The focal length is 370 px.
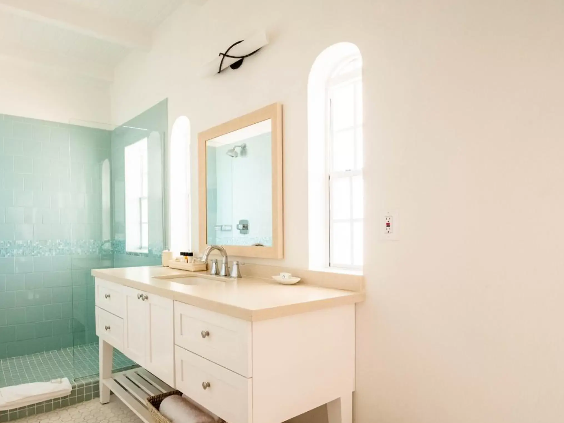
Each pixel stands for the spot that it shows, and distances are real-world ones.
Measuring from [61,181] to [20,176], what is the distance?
16.6 inches

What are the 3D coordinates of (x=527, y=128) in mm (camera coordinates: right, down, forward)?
(738, -247, 1276)

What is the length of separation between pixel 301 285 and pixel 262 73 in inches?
47.4

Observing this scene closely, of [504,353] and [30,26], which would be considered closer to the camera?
[504,353]

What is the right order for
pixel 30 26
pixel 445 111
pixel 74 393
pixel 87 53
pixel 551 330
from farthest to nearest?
pixel 87 53, pixel 30 26, pixel 74 393, pixel 445 111, pixel 551 330

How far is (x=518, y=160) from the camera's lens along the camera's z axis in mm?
1288

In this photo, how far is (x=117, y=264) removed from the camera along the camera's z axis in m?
3.05

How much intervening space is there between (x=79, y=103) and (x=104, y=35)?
109cm

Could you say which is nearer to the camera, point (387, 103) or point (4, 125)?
point (387, 103)

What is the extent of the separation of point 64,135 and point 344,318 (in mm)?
3122

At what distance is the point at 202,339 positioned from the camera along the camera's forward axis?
1463mm

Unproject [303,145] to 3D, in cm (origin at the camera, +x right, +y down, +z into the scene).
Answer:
(10, -33, 194)

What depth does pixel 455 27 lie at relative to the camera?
1439 mm

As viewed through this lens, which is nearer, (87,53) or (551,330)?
(551,330)

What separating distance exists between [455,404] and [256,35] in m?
1.95

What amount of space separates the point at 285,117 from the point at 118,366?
2246 mm

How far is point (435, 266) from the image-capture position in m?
1.45

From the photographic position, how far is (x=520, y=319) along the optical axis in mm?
1258

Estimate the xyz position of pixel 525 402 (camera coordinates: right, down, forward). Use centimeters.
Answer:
(75, 60, 123)

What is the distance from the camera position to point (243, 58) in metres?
2.26

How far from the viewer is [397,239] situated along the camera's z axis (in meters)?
1.55

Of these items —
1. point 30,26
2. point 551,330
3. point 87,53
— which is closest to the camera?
point 551,330

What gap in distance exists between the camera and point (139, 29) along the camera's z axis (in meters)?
3.10
